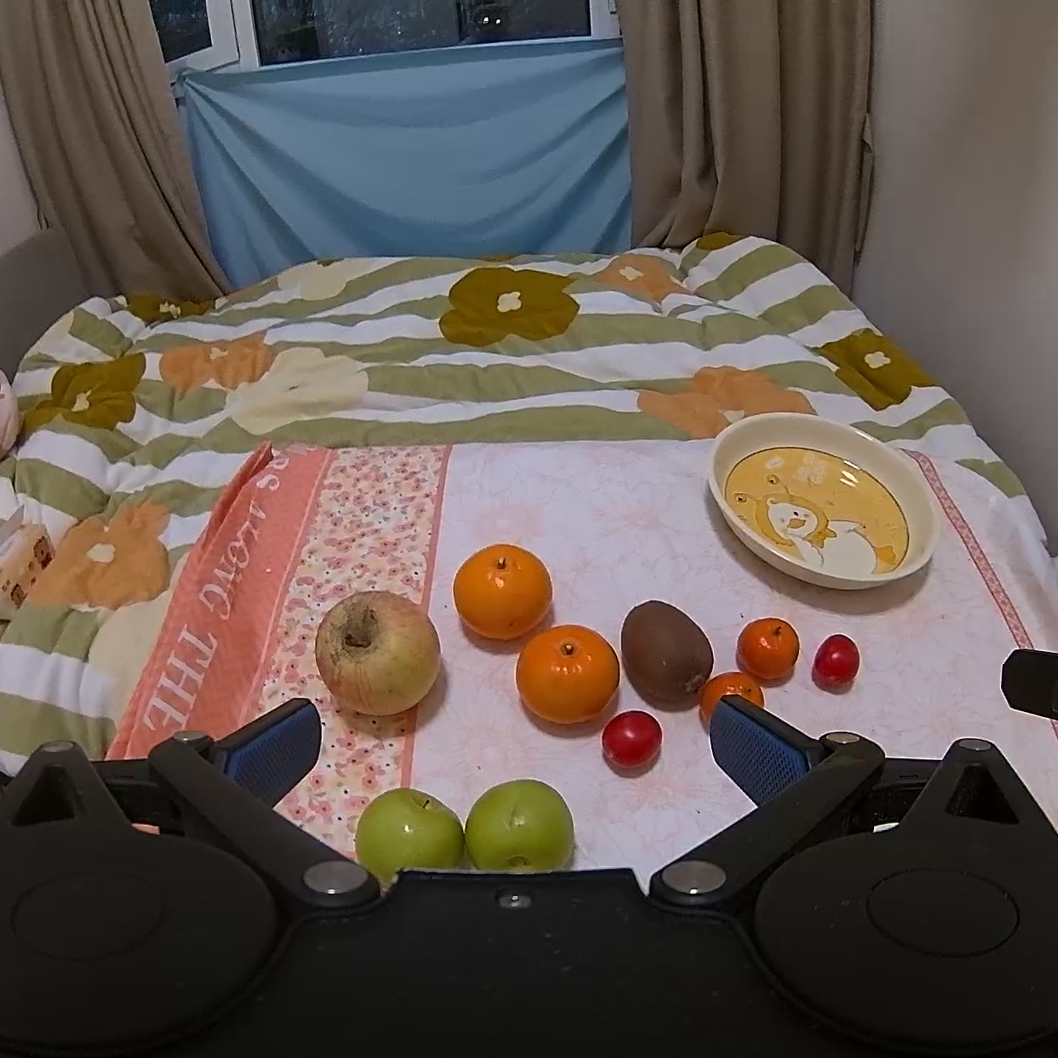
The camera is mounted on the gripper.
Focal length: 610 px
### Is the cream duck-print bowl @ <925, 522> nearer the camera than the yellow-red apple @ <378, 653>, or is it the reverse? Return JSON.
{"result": "yellow-red apple"}

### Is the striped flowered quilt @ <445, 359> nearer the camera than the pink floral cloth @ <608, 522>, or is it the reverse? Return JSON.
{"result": "pink floral cloth"}

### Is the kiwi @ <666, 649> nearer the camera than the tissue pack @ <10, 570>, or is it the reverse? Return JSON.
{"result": "kiwi"}

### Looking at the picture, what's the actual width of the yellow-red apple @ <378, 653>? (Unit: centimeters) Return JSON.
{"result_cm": 7.0}

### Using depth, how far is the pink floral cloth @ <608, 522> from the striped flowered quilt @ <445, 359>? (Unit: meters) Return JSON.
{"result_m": 0.644}

